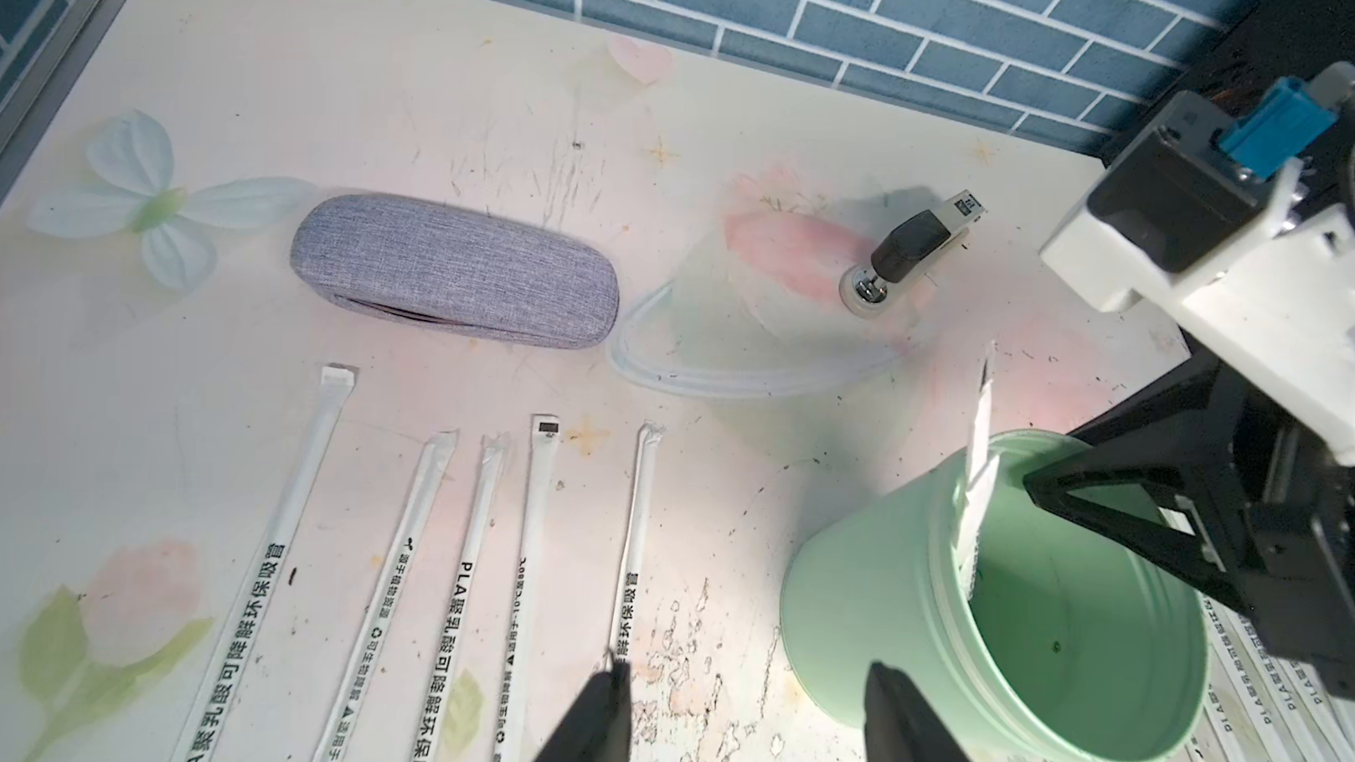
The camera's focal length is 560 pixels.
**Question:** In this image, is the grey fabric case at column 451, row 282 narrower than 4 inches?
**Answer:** Yep.

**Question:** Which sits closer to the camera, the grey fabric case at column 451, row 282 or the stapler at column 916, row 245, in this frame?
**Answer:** The grey fabric case.

